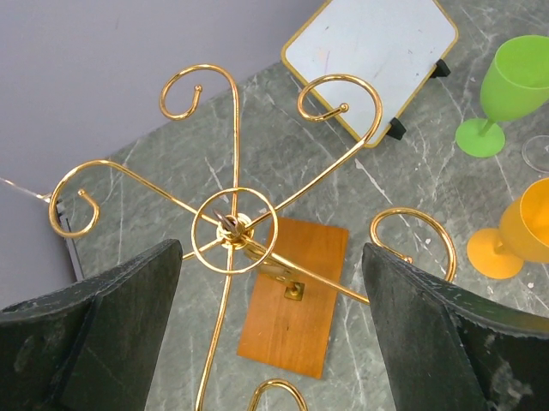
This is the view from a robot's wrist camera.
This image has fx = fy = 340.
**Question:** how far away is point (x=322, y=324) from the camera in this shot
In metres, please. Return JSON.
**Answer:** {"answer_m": 0.46}

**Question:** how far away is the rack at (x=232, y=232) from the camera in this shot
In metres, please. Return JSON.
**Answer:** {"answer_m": 0.20}

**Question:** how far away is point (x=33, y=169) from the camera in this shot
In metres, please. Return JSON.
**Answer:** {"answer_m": 0.60}

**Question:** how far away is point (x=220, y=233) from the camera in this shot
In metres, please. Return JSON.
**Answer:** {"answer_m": 0.21}

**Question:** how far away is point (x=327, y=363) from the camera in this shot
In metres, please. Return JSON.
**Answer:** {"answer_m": 0.46}

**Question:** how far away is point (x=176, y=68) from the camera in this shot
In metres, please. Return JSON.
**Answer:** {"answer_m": 0.58}

